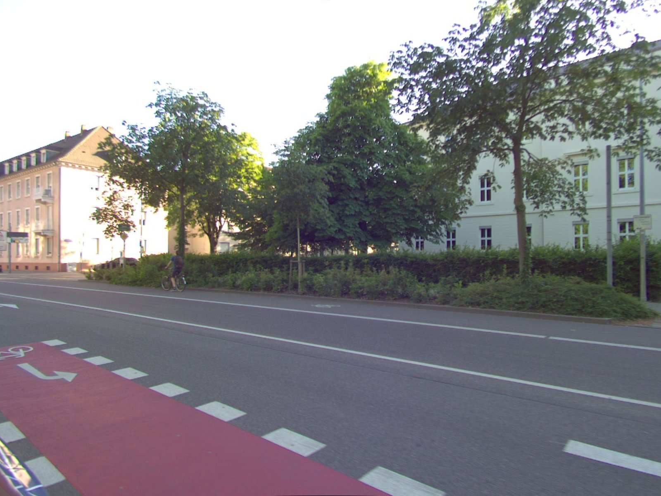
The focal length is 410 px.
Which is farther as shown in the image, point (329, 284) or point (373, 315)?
point (329, 284)

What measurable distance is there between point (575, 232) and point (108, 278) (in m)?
31.7

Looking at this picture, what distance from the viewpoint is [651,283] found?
14.0 metres

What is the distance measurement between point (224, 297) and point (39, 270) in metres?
40.2

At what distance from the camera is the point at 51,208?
144 feet

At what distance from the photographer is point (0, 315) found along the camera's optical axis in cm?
1089

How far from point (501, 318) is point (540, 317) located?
3.34 ft

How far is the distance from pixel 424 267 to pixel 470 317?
883cm

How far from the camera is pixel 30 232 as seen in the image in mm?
46846

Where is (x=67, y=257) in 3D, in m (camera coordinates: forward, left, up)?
(43.04, 27.54, -0.98)

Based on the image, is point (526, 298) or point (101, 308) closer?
point (526, 298)

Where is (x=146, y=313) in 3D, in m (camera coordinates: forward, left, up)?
(10.76, 4.82, -1.66)

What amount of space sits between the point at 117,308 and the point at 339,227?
14.4 meters

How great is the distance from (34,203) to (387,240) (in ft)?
128

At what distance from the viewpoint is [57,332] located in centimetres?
819

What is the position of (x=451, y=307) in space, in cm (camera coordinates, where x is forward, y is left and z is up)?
(1200, -351, -168)

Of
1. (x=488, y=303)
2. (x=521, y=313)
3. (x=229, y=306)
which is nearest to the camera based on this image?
(x=521, y=313)

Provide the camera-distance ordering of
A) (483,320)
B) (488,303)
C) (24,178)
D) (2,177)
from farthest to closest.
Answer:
(2,177)
(24,178)
(488,303)
(483,320)

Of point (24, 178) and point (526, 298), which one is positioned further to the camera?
point (24, 178)

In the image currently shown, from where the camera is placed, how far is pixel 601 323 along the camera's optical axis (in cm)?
970

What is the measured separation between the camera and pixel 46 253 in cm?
4451

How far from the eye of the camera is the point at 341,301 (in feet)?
47.3

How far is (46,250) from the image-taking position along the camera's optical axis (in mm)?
44482
